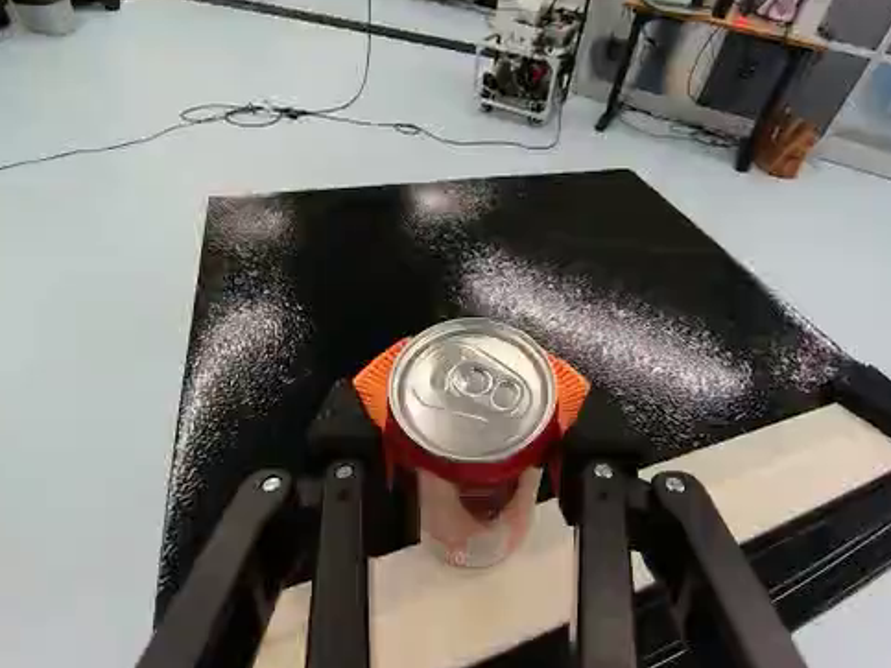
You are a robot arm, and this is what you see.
From this photo, how wide is the can?
Answer: 5.2 centimetres
If you stretched a string from the pale strip at 441,617 straight to the can at 489,382, how long would it be?
Answer: 12.4 centimetres
Range to the can?
Answer: 15.1 centimetres
